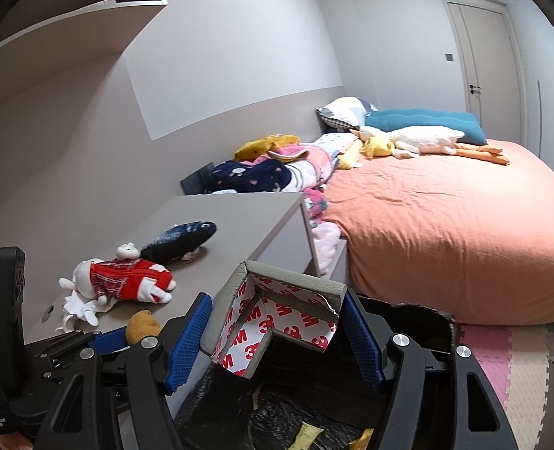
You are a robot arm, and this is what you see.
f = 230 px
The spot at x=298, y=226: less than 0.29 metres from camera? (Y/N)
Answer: N
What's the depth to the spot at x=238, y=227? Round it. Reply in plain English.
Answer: The distance between the camera and the spot at x=238, y=227 comes out to 0.45 metres.
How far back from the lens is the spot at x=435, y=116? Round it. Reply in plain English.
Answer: The spot at x=435, y=116 appears at a camera distance of 1.43 metres.
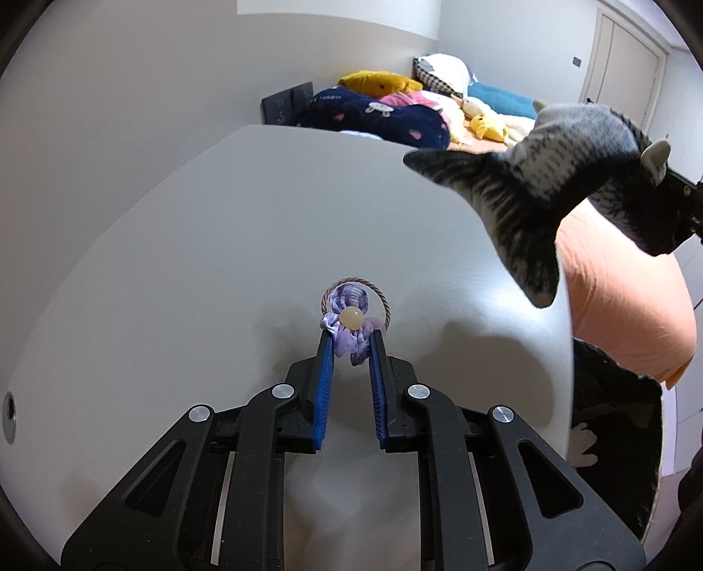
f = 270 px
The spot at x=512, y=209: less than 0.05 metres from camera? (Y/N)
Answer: N
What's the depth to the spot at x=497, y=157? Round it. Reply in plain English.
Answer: The distance between the camera and the spot at x=497, y=157 comes out to 0.10 metres.
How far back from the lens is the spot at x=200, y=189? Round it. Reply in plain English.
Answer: The spot at x=200, y=189 appears at a camera distance of 0.28 metres.
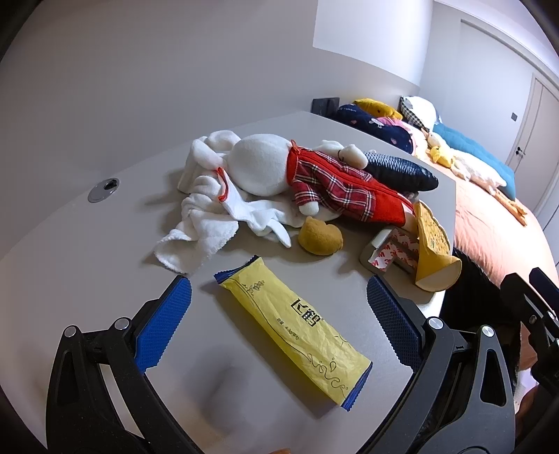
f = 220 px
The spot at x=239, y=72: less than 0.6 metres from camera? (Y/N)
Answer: Y
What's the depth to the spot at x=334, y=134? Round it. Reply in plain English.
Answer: The distance between the camera and the spot at x=334, y=134 comes out to 0.49 metres.
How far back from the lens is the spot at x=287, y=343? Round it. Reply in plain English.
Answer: The spot at x=287, y=343 appears at a camera distance of 0.14 metres.
